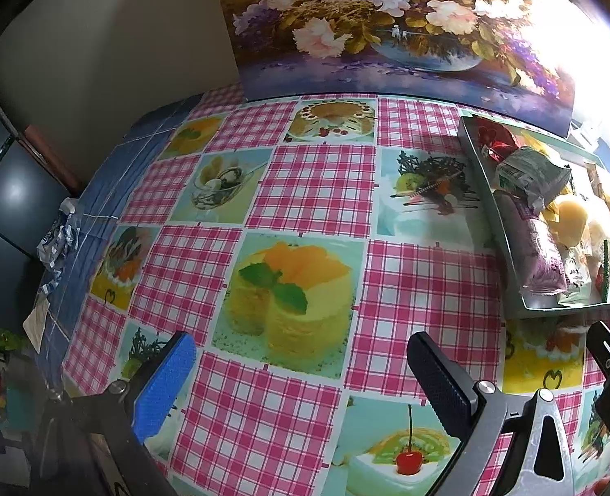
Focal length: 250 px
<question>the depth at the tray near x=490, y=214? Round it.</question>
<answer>Approx. 18 centimeters</answer>
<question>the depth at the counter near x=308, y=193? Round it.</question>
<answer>Approx. 25 centimeters</answer>
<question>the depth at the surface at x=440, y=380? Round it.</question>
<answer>Approx. 7 centimeters</answer>
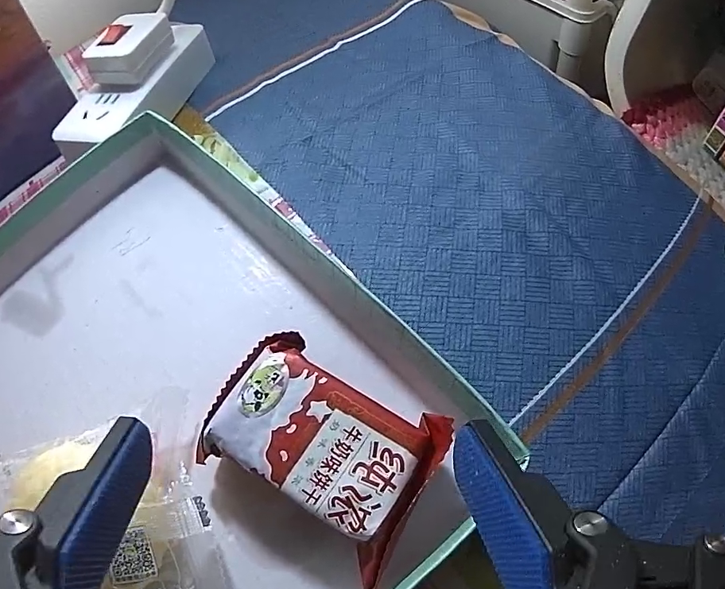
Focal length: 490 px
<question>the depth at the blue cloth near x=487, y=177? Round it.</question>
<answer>Approx. 22 centimeters</answer>
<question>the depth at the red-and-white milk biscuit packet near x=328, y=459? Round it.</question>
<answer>Approx. 14 centimeters</answer>
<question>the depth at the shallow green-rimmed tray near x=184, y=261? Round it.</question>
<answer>Approx. 21 centimeters</answer>
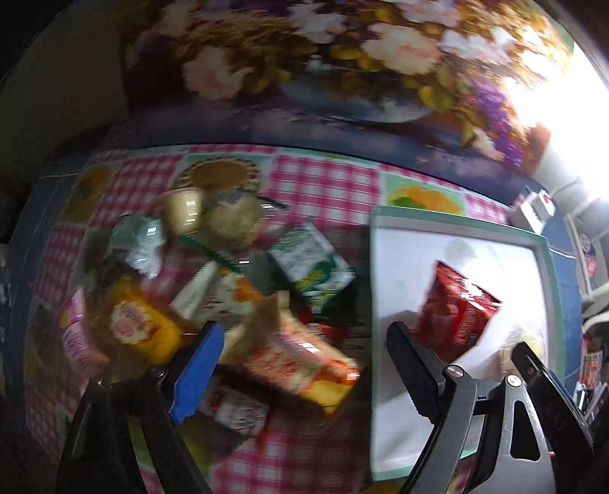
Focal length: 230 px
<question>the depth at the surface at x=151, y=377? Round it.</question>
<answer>Approx. 6 centimeters</answer>
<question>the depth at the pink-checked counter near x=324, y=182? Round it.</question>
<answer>Approx. 24 centimeters</answer>
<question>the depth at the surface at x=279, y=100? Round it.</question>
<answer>Approx. 21 centimeters</answer>
